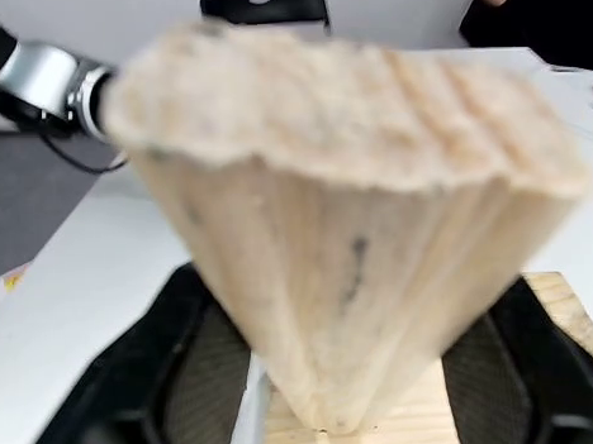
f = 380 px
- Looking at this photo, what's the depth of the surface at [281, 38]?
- approximately 6.2 centimeters
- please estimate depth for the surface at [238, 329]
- approximately 7.3 centimeters
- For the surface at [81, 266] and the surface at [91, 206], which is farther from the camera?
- the surface at [91, 206]
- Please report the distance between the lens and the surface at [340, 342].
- approximately 6.8 centimeters
